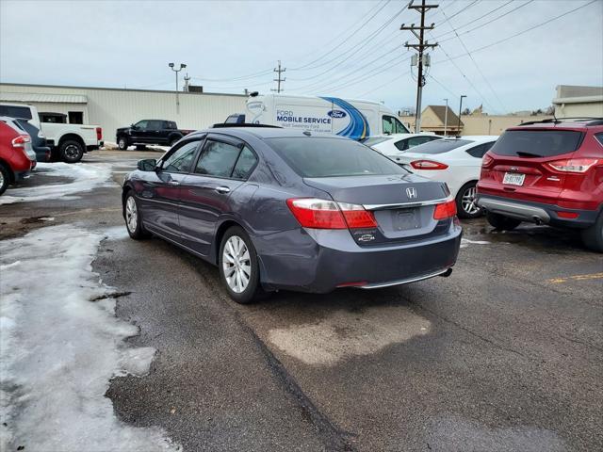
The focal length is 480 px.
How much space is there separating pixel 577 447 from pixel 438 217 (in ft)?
6.63

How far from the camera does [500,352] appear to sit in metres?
3.45

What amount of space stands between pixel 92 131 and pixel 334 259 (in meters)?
18.8

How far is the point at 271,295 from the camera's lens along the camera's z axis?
4.24 meters

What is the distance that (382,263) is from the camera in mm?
3594

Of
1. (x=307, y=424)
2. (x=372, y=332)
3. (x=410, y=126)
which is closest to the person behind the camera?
(x=307, y=424)

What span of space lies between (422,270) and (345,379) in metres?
1.26

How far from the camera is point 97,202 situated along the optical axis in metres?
9.93

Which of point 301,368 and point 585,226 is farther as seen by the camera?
point 585,226

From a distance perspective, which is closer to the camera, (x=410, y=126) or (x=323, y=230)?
(x=323, y=230)

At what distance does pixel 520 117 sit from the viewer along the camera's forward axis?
70812mm

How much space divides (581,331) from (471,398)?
1629 mm

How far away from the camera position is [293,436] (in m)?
2.46

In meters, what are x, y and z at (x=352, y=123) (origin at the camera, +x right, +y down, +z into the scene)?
(1.99, -3.97, 18.70)

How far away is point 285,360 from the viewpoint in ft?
10.7

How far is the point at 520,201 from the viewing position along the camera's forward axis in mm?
6637

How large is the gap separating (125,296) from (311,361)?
6.71 ft

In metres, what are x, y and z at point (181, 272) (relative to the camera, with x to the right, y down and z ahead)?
(-1.28, 0.50, 5.15)

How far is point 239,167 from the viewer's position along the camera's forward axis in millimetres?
4398

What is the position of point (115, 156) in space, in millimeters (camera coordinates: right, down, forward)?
(-9477, -3527, 24531)

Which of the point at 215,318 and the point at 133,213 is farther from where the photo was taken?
the point at 133,213

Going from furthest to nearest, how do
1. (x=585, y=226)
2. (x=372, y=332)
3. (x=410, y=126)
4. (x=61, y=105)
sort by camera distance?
(x=410, y=126), (x=61, y=105), (x=585, y=226), (x=372, y=332)

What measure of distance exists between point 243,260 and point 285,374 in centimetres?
131
